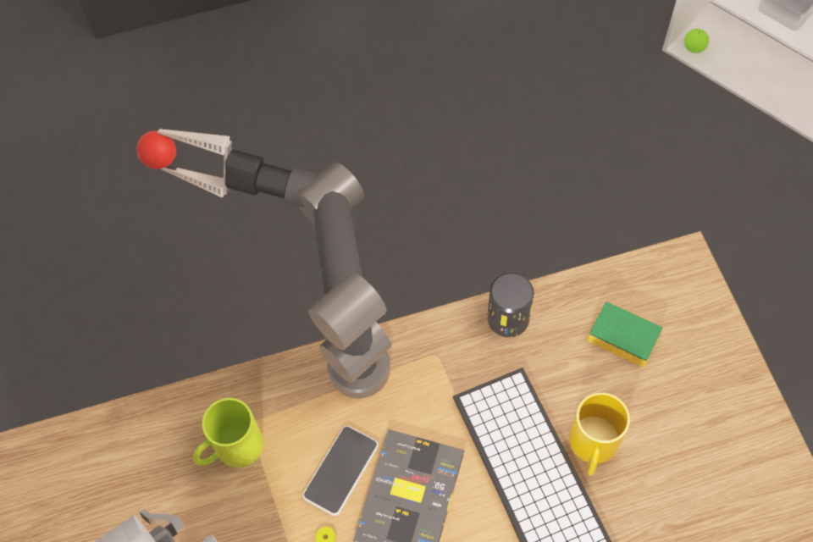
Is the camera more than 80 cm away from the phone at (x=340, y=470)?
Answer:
yes
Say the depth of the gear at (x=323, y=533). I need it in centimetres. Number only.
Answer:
168
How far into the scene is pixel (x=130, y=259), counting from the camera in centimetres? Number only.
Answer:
274
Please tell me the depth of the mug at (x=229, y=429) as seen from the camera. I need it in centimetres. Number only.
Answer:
177
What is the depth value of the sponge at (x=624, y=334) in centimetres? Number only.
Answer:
180
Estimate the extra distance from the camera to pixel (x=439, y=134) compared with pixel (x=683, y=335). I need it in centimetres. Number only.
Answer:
106
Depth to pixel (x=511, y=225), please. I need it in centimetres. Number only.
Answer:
276
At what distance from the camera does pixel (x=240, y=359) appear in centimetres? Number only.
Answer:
261
